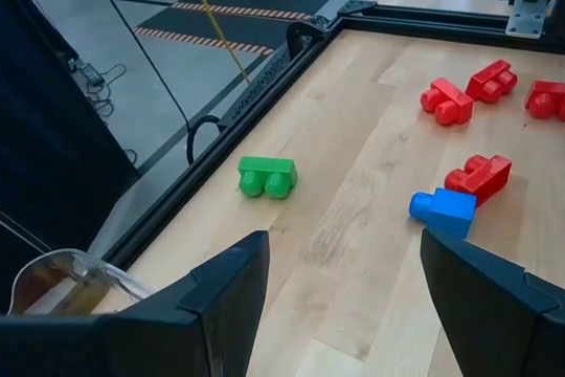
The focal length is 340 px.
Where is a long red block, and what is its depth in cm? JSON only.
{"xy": [481, 179], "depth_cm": 34.0}
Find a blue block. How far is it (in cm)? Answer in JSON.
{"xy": [444, 209], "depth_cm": 32.2}
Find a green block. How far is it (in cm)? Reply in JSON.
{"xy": [267, 173], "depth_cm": 38.4}
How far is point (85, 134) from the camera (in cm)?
139.8
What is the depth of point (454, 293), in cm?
8.6
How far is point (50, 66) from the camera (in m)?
1.235
